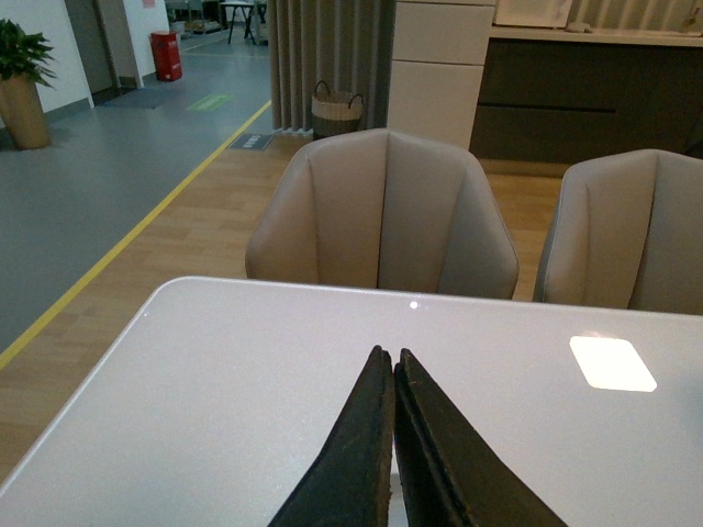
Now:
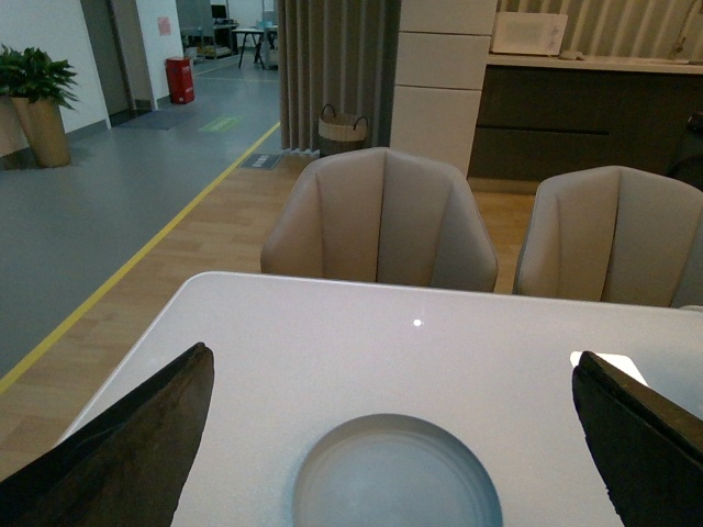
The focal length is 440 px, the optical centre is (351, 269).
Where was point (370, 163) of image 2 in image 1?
[371, 146]
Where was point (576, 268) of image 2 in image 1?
[604, 266]
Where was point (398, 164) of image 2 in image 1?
[402, 147]
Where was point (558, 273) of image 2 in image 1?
[584, 273]
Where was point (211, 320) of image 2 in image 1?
[185, 335]
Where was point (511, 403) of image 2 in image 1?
[547, 444]
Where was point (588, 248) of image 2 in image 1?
[618, 244]
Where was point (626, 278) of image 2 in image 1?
[660, 277]
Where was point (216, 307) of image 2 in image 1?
[193, 319]
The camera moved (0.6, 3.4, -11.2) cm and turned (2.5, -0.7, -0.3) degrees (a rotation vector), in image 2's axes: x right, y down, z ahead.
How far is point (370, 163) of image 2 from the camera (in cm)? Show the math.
Same point in image 1: (371, 146)
Lens distortion: small
Corrected for the turn = (371, 146) rotated by (-2.5, 0.7, 0.3) degrees = (377, 167)
Shift in x = 377 − 370 = 7 px, too small to triangulate
Depth ≈ 88.9 cm
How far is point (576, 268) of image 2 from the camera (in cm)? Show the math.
Same point in image 1: (604, 266)
Lens distortion: small
Corrected for the turn = (604, 266) rotated by (-2.5, 0.7, 0.3) degrees = (611, 287)
Shift in x = 611 − 576 = 35 px
Pixels from centre = 611 − 351 = 260 px
Depth = (focal length × move right − pixels from centre × move ahead) ÷ shift = (440 × 0.6 − 260 × (-11.2)) ÷ 35 = (264 − (-2912)) ÷ 35 = 3176 ÷ 35 = 90.7 cm
